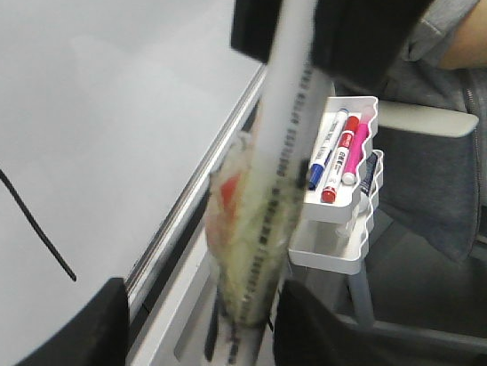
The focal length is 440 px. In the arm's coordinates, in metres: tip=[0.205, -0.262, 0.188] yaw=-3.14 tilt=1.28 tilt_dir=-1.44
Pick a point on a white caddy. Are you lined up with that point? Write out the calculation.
White caddy: at (343, 222)
Where the gripper would land if it went straight down: (204, 314)
Error right in the image: about 0.062 m
Error up in the image: about 0.251 m
Image right, in the arm's axes = (cos(yaw), sin(yaw)) = (cos(-3.14), sin(-3.14)) = (-1.000, -0.002)
Image up, in the arm's axes = (-sin(yaw), cos(yaw)) = (0.002, -1.000)
Move = error right * image right + error up * image up = 0.062 * (-1.000, -0.002) + 0.251 * (0.002, -1.000) = (-0.061, -0.251) m
Goal = tip + move = (0.205, -0.262) + (-0.061, -0.251) = (0.144, -0.513) m
Length of the move = sqrt((-0.061)^2 + (-0.251)^2) = 0.258 m
Lined up (within 0.02 m)? 0.258 >= 0.02, so no
